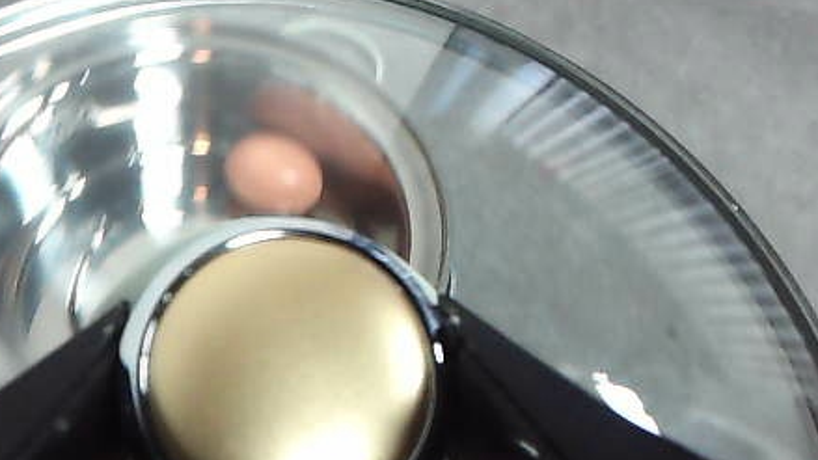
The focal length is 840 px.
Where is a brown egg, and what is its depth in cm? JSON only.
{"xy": [267, 183], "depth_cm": 41.9}
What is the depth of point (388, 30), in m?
0.257
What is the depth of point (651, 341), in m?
0.507
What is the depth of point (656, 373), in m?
0.496
